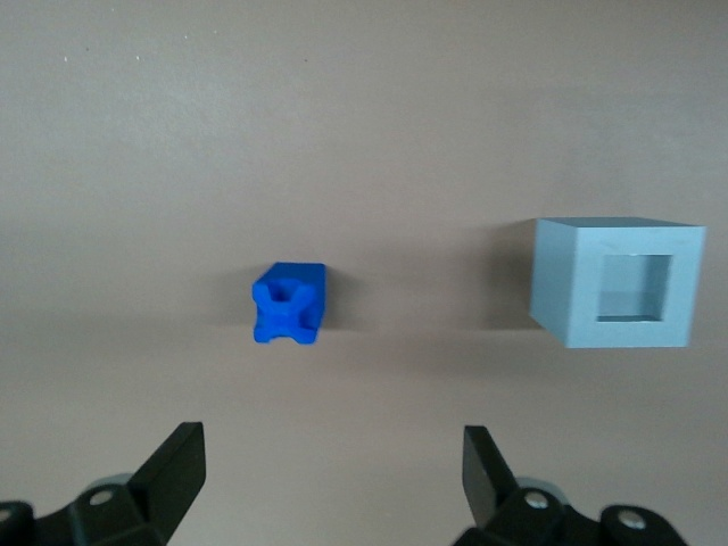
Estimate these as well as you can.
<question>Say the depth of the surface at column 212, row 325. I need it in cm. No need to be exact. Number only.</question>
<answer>40</answer>
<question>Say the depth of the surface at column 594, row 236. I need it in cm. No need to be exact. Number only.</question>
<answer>31</answer>
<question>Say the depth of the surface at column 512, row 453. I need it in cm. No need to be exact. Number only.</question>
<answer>43</answer>
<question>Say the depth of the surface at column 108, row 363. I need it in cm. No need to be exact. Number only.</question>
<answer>41</answer>
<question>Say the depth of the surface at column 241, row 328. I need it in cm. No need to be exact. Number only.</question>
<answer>40</answer>
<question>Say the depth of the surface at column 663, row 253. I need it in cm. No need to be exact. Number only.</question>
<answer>31</answer>
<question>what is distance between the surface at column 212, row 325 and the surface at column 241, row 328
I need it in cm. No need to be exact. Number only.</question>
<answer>3</answer>
